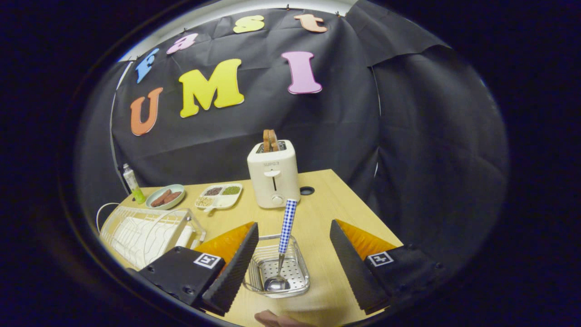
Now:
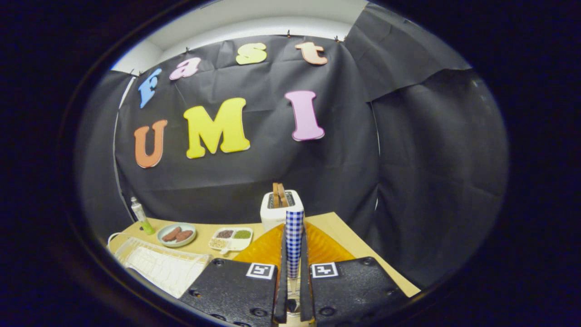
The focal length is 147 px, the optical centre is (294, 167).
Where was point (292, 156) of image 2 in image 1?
[288, 108]
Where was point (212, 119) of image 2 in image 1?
[207, 79]
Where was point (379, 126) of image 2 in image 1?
[380, 88]
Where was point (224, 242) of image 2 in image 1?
[211, 199]
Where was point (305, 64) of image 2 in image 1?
[304, 31]
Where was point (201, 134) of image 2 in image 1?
[195, 93]
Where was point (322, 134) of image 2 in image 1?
[319, 89]
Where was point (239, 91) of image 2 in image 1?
[235, 54]
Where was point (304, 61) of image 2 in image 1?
[303, 29]
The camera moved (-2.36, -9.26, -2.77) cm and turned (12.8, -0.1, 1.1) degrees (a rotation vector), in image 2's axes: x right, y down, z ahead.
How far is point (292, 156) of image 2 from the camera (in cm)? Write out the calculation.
Same point in image 1: (288, 108)
Lens distortion: too large to triangulate
Estimated depth: about 69.7 cm
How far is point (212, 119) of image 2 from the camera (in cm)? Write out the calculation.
Same point in image 1: (207, 79)
Lens distortion: too large to triangulate
Estimated depth: about 61.4 cm
